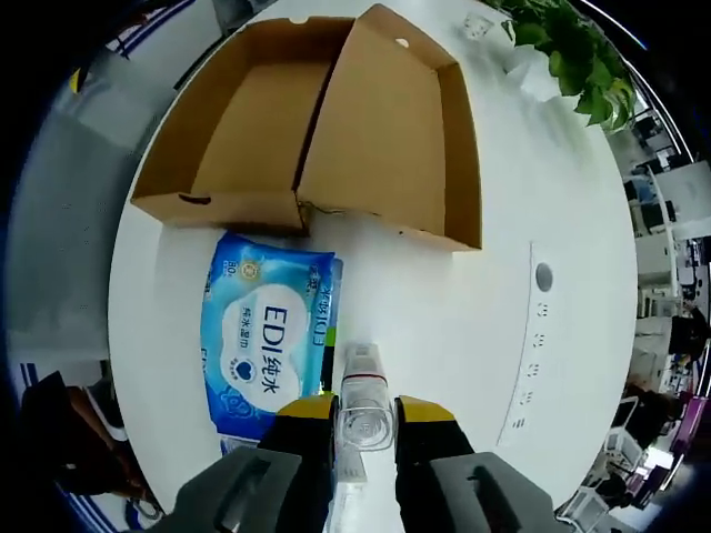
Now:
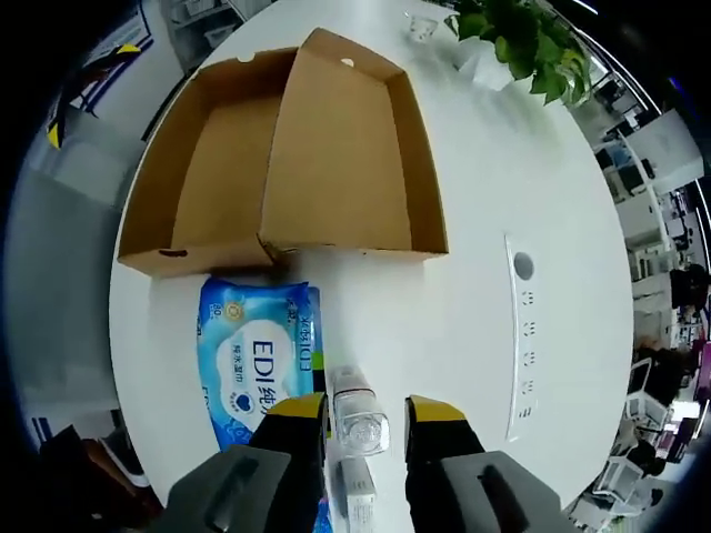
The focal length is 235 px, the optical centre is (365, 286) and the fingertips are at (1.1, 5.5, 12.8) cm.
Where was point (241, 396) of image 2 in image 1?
[243, 364]
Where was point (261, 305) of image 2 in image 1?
[281, 269]
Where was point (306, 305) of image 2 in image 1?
[328, 277]
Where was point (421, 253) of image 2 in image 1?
[457, 244]
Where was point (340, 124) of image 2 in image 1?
[391, 101]
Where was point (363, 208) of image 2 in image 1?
[404, 187]
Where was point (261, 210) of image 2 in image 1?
[302, 168]
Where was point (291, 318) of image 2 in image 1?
[311, 287]
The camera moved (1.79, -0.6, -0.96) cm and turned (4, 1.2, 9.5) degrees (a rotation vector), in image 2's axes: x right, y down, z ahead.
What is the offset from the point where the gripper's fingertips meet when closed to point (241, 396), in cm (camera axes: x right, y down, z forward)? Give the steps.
In image 1: (243, 364)
Lens distortion: too large to triangulate
Depth ≈ 17.0 cm
Right of the camera ≈ -10.9 cm
Down from the camera ≈ 9.8 cm
From the fingertips = (right, down, depth) - fingertips = (-10.9, 9.8, 17.0) - (1.1, 5.5, 12.8) = (-12.0, 4.3, 4.2) cm
Is that point where the fingertips would close? no
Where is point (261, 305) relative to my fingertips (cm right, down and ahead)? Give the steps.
In image 1: (281, 269)
Lens distortion: too large to triangulate
Depth ≈ 18.4 cm
Right of the camera ≈ -8.7 cm
Down from the camera ≈ 1.6 cm
From the fingertips = (right, down, depth) - fingertips = (-8.7, 1.6, 18.4) - (1.1, 5.5, 12.8) = (-9.8, -3.9, 5.6) cm
Is that point where the fingertips would close? no
